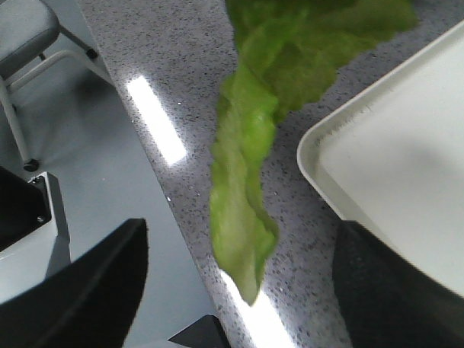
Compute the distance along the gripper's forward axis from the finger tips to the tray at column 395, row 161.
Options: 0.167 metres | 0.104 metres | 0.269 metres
0.167 metres
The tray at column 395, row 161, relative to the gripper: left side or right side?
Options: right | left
right
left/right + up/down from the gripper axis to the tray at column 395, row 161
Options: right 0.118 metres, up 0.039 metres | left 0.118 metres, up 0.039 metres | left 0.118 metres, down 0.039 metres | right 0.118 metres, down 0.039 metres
right 0.118 metres, down 0.039 metres
